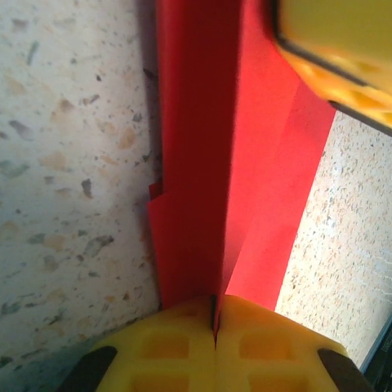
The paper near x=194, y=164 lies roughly 0.048 m from the fingertips.
